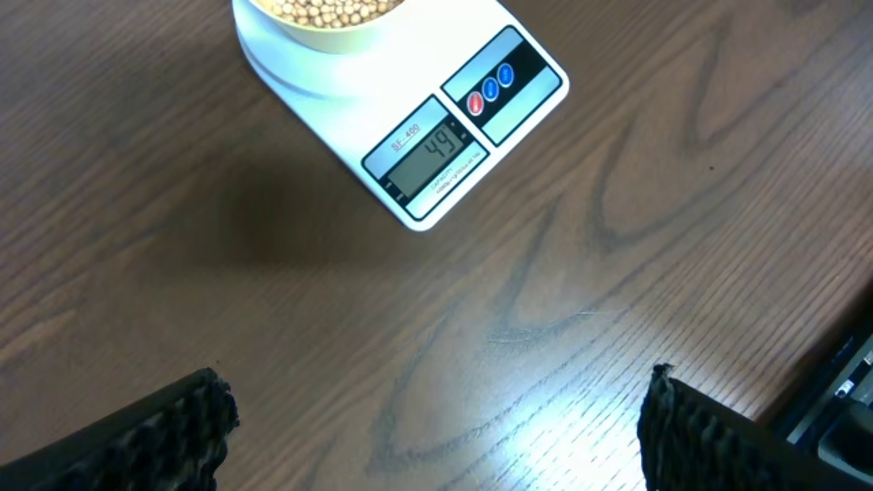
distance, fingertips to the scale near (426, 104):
9.2 in
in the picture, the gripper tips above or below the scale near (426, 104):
below
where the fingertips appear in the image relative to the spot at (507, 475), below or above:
above
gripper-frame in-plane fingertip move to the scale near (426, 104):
left by 0.4 in and up by 1.1 in
